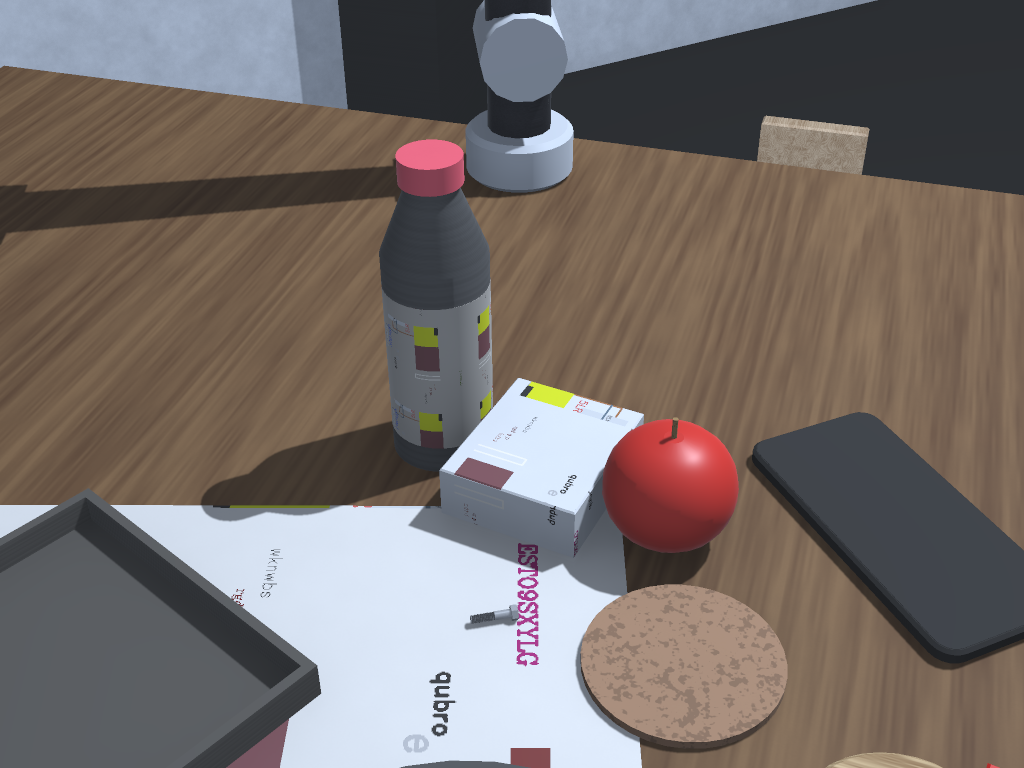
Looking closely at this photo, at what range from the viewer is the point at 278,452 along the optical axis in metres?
0.648

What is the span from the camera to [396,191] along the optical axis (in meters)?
0.875

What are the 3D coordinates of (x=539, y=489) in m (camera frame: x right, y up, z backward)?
(0.013, -0.048, -0.580)

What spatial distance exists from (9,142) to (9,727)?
22.34 inches

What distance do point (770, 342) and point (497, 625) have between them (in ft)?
0.870

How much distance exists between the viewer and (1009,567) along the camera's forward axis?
56.6cm

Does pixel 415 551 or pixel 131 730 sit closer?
pixel 131 730

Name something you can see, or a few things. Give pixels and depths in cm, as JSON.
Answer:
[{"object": "coaster", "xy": [683, 666], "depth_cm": 52.6}, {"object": "box", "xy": [536, 466], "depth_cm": 59.3}]

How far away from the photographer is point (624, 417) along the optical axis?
622 millimetres

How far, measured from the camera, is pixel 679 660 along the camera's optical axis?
528 mm

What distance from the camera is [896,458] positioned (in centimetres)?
62.7

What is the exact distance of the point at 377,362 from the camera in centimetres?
71.1

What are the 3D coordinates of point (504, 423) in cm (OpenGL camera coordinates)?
(-0.4, -1.9, -61.9)

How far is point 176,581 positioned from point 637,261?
1.200ft

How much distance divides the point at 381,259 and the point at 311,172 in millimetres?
342

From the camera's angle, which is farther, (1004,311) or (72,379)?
(1004,311)

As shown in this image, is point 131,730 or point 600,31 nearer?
point 131,730

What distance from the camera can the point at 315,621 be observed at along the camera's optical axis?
0.553 meters
